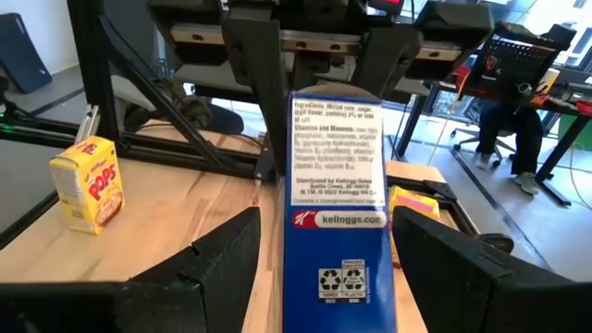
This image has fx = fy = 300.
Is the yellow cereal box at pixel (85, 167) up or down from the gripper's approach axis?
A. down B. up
A. down
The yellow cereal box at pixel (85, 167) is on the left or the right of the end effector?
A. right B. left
B. left
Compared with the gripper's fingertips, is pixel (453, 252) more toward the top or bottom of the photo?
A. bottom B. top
A. bottom
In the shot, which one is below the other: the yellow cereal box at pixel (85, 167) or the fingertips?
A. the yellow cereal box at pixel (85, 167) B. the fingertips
B. the fingertips
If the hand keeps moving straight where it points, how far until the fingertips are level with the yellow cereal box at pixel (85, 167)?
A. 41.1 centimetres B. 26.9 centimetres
B. 26.9 centimetres
